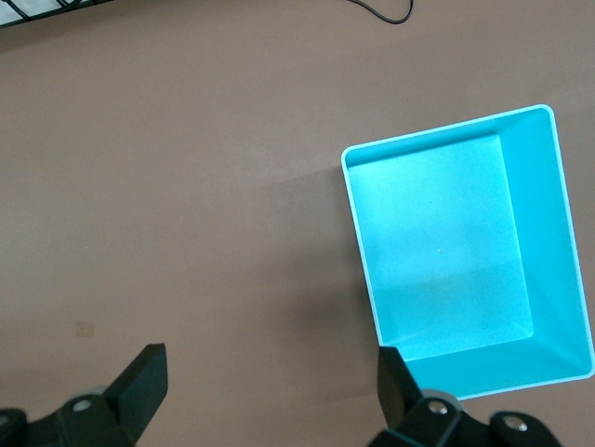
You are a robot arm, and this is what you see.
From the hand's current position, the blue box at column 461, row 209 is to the right.
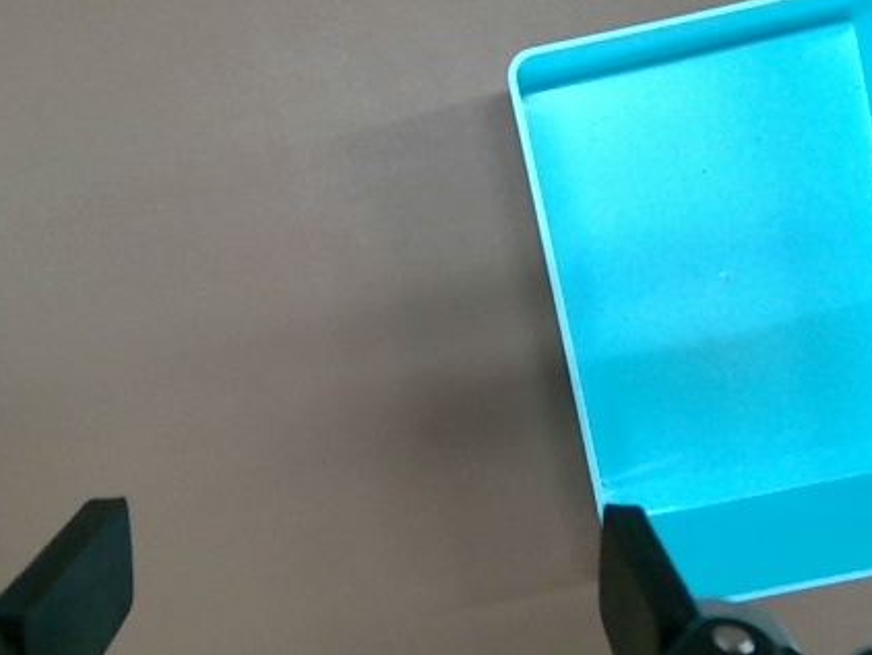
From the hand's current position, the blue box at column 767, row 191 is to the right.
